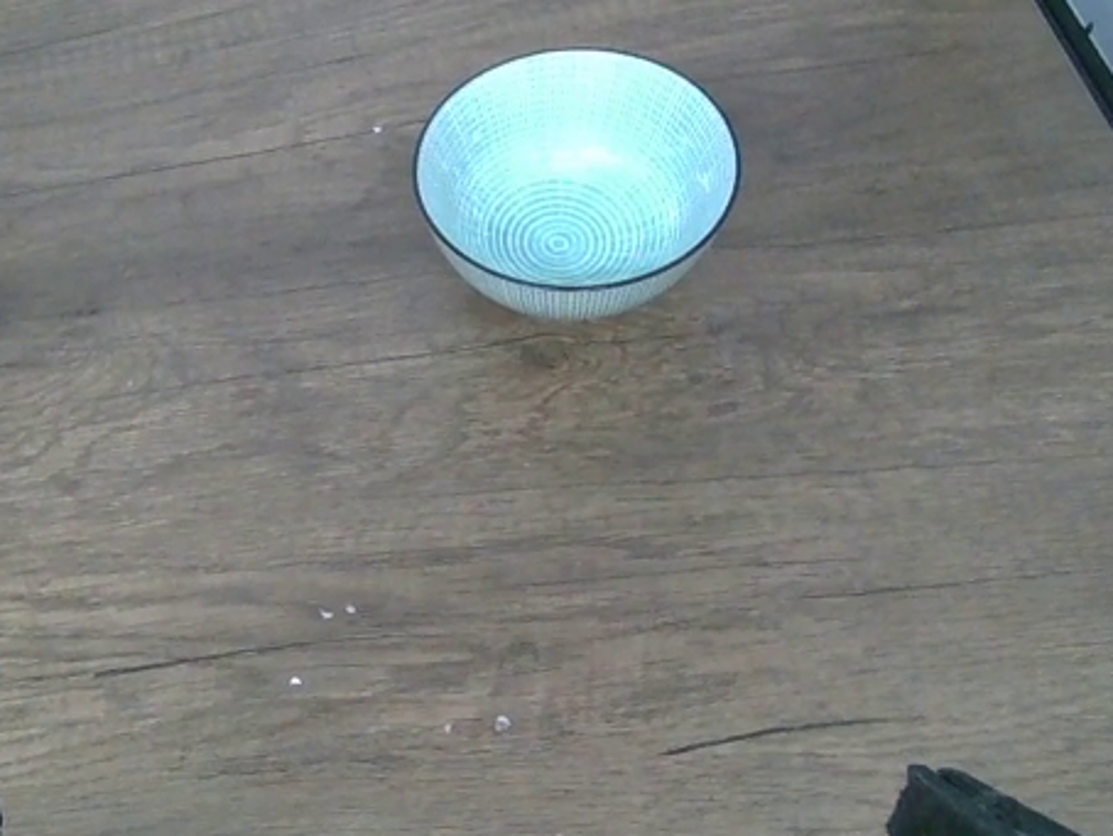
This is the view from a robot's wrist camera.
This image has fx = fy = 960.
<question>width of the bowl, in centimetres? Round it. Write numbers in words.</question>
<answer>eleven centimetres</answer>
